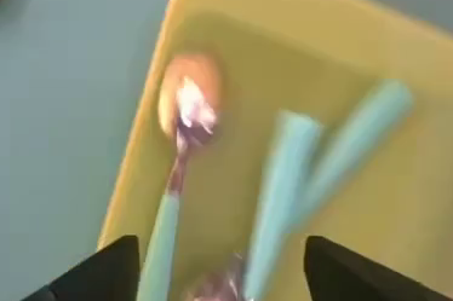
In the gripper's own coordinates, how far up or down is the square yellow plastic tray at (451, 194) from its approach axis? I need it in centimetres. Down: 2.5 centimetres
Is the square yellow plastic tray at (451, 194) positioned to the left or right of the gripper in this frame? Right
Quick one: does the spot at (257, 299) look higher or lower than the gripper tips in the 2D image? Lower
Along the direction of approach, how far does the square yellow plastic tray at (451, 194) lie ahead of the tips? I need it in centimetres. Roughly 10.8 centimetres
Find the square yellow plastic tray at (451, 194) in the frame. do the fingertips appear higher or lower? Lower
